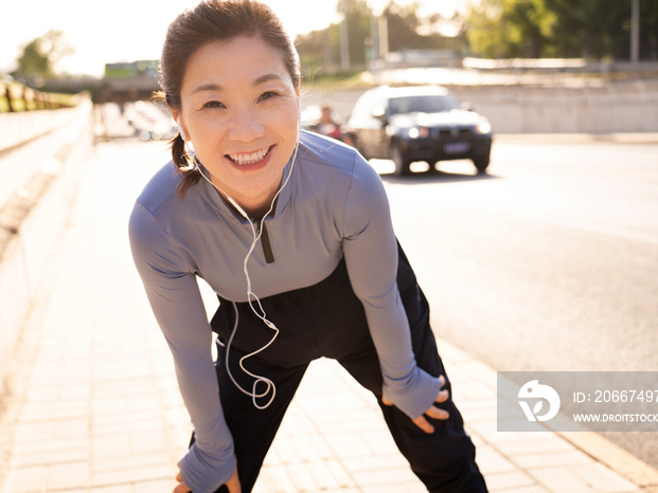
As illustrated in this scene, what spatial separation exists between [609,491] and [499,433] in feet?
2.06

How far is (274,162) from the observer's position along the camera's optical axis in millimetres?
1930

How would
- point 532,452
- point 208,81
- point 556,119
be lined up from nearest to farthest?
point 208,81
point 532,452
point 556,119

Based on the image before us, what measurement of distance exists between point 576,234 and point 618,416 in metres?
4.60

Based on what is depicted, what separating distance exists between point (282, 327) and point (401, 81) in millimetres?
48570

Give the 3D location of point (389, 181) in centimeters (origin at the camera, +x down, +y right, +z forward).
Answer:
(-133, 123, 1449)

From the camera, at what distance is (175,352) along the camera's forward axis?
7.12 feet

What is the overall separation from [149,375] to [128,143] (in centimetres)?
4594

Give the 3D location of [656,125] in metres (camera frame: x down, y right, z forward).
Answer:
(-4.37, 11.78, 25.49)

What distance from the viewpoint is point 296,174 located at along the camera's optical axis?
81.2 inches

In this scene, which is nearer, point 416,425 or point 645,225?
point 416,425

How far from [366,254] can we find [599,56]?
211 ft

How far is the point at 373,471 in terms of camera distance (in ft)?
9.87

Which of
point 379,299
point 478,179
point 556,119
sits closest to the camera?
point 379,299

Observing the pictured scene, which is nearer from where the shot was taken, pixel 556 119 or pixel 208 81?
pixel 208 81

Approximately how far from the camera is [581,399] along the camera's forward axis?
12.5ft

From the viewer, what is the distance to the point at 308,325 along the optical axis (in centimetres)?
226

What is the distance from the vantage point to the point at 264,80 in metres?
1.84

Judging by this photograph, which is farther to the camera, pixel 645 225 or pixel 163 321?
pixel 645 225

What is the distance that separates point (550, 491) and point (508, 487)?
16 cm

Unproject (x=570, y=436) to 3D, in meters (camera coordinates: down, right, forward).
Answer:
(0.87, 1.11, 3.26)

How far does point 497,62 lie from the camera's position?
60.7 meters

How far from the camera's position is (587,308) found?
17.5 ft
